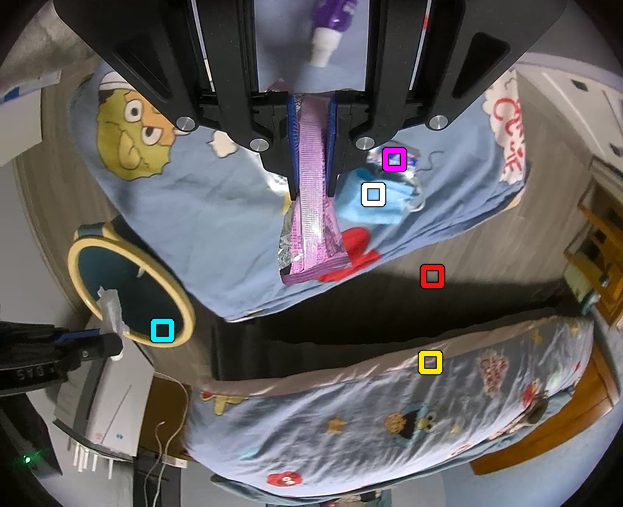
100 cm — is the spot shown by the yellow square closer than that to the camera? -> Yes
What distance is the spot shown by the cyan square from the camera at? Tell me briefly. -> Somewhere near 38.3 cm.
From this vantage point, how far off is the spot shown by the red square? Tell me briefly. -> Around 66.1 cm.
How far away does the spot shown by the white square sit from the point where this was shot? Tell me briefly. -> About 21.8 cm from the camera.
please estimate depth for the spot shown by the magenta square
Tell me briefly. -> 22.0 cm.
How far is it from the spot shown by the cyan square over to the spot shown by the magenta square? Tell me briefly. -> Roughly 47.7 cm in a straight line.
